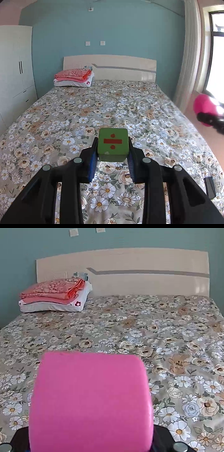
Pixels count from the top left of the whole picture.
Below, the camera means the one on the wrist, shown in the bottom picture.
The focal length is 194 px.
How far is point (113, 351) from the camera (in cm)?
100.1
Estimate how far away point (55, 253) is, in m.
1.811
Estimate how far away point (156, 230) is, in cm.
141.0
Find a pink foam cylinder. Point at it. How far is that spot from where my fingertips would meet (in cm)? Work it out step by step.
Where the fingertips would meet: pixel (92, 417), depth: about 12.9 cm
Pink foam cylinder: pixel (91, 410), depth: about 8.1 cm
Ahead = object depth - fingertip depth = 8.1 - 12.9 = -4.8 cm
Right of the fingertips: about -0.1 cm
Down from the fingertips: about -1.7 cm
Straight-line distance = sqrt(ahead^2 + right^2 + down^2) = sqrt((-4.8)^2 + (-0.1)^2 + (-1.7)^2) = 5.1 cm
